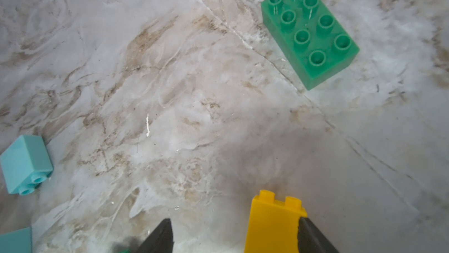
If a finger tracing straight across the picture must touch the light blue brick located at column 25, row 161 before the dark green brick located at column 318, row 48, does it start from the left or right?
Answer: Left
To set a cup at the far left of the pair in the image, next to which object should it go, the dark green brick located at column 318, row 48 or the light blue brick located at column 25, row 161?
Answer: The light blue brick
